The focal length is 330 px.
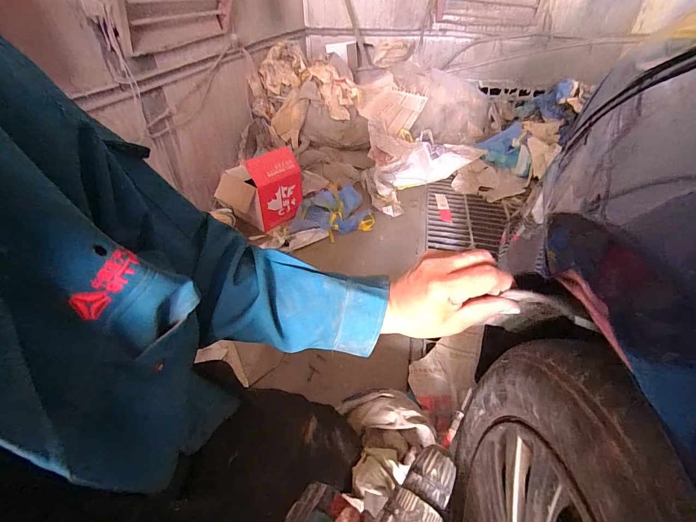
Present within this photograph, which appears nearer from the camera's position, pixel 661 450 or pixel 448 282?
pixel 661 450

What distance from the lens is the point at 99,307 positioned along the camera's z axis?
0.720ft

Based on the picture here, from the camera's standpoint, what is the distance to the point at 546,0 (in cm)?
203.0

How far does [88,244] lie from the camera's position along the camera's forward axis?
203mm

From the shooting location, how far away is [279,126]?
5.590 ft

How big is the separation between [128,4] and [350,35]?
1698 mm

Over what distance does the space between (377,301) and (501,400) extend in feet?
0.693

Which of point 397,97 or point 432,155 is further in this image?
point 397,97

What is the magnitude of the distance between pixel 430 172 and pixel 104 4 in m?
1.366

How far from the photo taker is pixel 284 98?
172.0cm

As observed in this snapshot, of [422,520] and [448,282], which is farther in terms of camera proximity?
[448,282]

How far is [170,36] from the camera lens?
1.059 m

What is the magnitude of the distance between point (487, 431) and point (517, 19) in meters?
2.565

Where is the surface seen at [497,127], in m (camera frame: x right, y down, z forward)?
(0.935, -0.835, 2.088)

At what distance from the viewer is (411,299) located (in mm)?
354

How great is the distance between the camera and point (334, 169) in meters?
1.679

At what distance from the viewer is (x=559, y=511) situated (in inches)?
11.89

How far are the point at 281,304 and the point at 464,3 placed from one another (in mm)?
2464

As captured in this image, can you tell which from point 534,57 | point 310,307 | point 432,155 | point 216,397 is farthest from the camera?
point 534,57

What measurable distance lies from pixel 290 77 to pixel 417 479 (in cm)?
192.1

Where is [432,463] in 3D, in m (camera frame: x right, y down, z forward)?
(0.073, 0.174, 0.287)

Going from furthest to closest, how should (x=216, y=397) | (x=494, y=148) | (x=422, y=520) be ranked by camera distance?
(x=494, y=148) > (x=216, y=397) > (x=422, y=520)

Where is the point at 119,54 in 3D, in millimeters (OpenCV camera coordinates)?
(-638, -578, 934)
